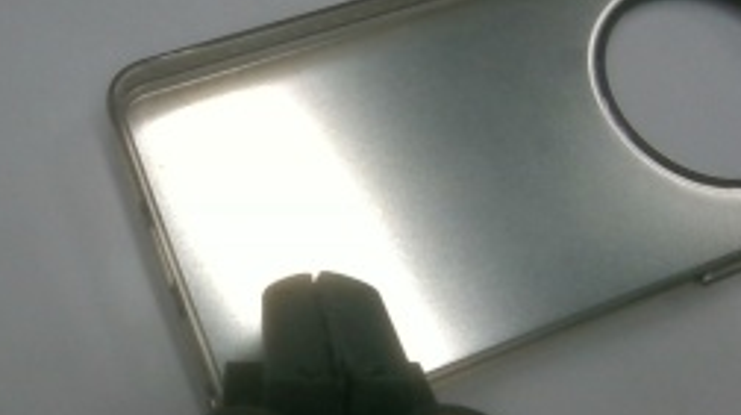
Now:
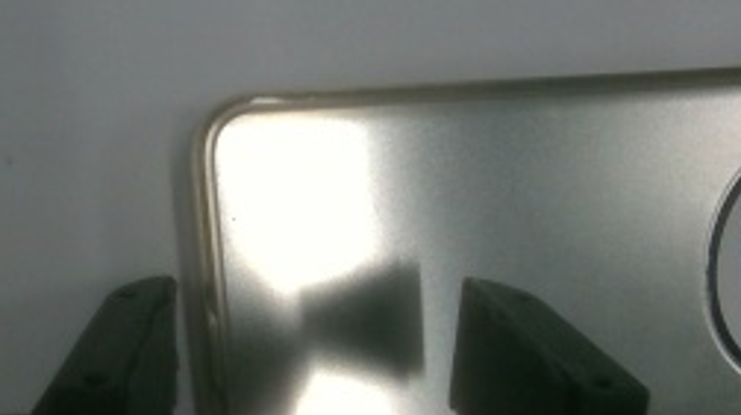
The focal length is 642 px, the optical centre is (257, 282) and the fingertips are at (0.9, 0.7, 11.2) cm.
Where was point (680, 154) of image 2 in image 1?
[535, 32]
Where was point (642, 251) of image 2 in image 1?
[537, 109]
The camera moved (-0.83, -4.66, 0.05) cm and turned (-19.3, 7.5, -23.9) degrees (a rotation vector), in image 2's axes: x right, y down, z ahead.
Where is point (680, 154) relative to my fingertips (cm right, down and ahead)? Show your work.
Same point in image 1: (535, 32)
Lens distortion: small
With the camera's turn undone = (535, 32) rotated by (19.3, -7.5, 23.9) degrees = (611, -86)
Parallax in y = -86 - 154 = -240 px
Pixels from centre = -86 - 282 = -368 px
Depth = (focal length * move down - pixels from centre * move ahead) / parallax = (642 * (-4.66) - (-368) * 0.05) / (-240) = (-2991.72 - (-18.4)) / (-240) = -2973.32 / (-240) = 12.4 cm
Right of the camera = (x - centre x) * depth / focal length = (680 - 257) * 12.4 / 642 = 8.2 cm
Down from the camera = (y - centre y) * depth / focal length = (154 - 282) * 12.4 / 642 = -2.5 cm
From the fingertips = (right, down, depth) - fingertips = (8.2, -2.5, 12.4) - (0.9, 0.7, 11.2) = (7.3, -3.2, 1.2) cm
Between the fingers? no
